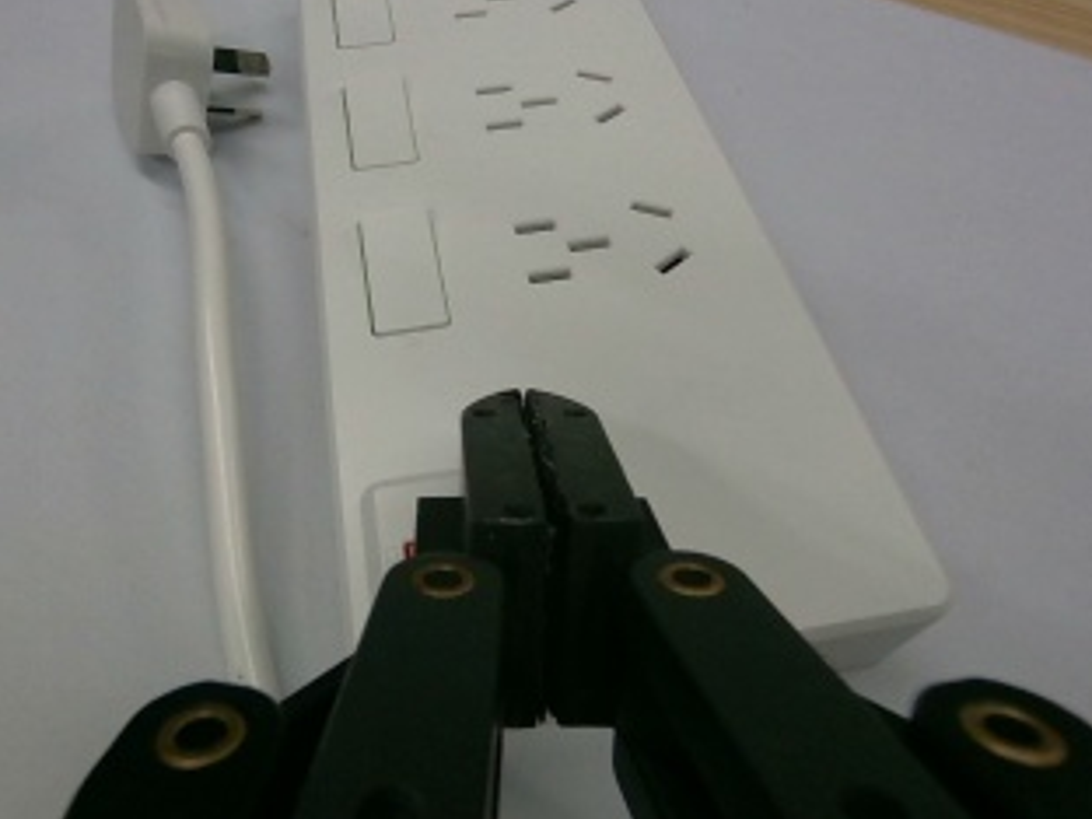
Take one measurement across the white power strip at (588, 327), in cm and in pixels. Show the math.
True size ≈ 8.5 cm
Edges: (323, 346), (808, 312)
Apparent size = √((808 - 323)² + (346 - 312)²) = 486 px
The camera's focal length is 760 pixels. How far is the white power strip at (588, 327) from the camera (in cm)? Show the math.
Distance from the camera = focal length · true size / apparent size = 760 · 8.5 / 486 = 13.3 cm
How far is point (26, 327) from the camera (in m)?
0.170
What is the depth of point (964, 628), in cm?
12.6
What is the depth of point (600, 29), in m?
0.182
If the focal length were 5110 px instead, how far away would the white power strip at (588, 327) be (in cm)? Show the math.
Distance from the camera = focal length · true size / apparent size = 5110 · 8.5 / 486 = 89.4 cm
